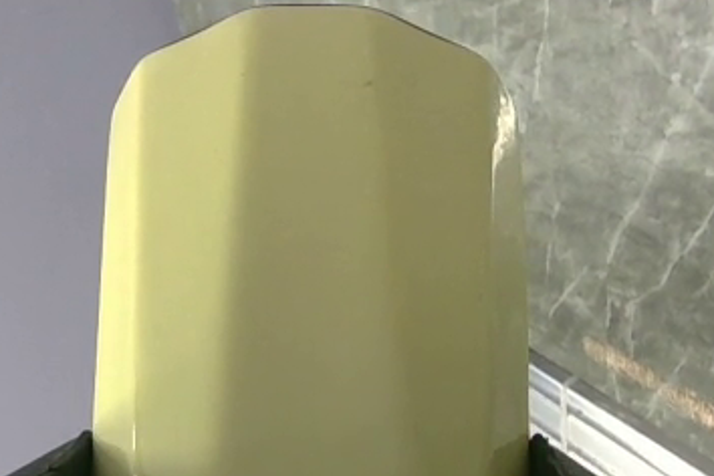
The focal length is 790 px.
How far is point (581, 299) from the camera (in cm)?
39.6
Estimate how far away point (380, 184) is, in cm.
11.8
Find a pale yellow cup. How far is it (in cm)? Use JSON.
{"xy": [309, 430], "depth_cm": 11.3}
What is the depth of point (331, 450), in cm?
11.3
